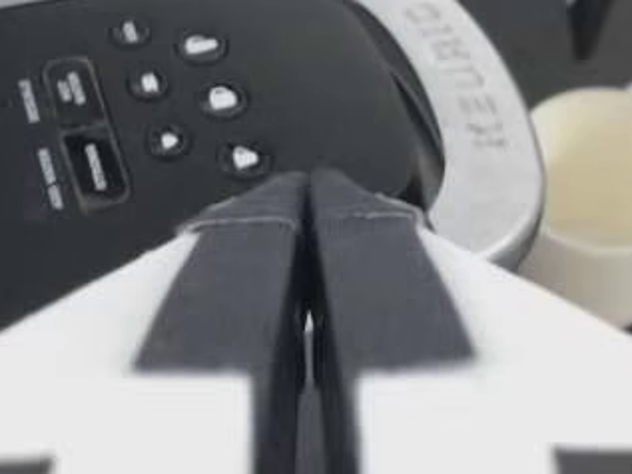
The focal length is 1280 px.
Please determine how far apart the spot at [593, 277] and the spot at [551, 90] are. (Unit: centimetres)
Best guess: 13.0 cm.

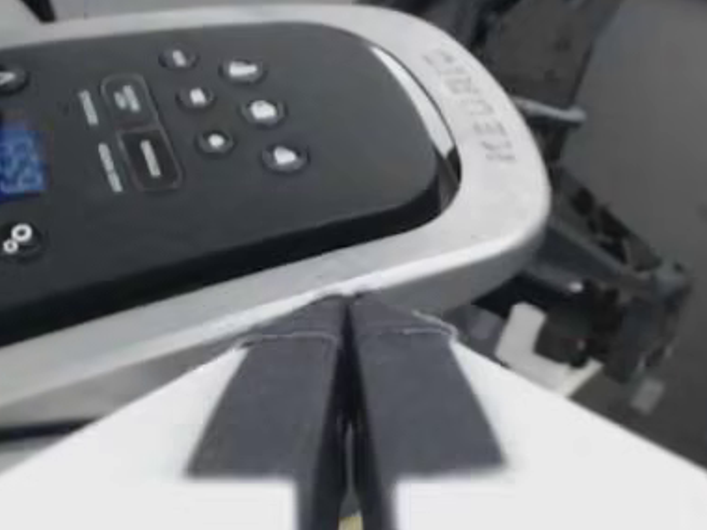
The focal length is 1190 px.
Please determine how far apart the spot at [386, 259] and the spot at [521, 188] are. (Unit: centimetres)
Best guess: 4.0 cm.

